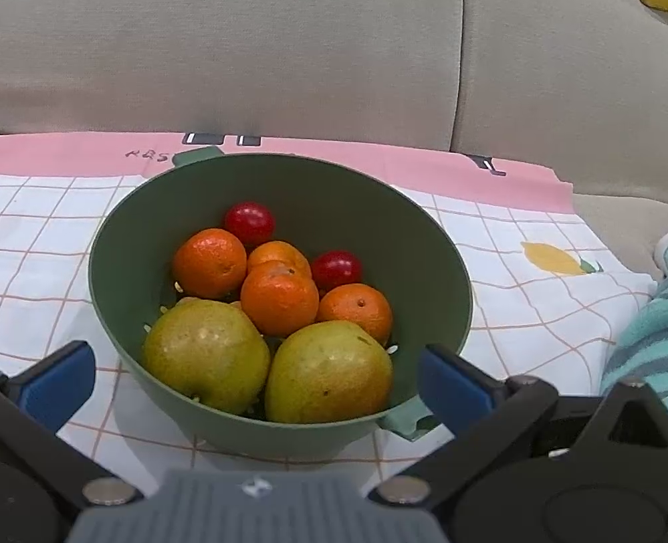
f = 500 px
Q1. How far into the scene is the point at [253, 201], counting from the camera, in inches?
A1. 13.0 inches

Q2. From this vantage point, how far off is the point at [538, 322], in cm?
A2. 35.8 centimetres

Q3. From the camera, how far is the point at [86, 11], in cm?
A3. 46.9 centimetres

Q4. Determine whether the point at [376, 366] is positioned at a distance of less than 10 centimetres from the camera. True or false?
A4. false

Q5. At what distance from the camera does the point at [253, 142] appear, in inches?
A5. 20.6 inches

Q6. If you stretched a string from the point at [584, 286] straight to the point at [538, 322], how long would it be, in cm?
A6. 6.9 centimetres

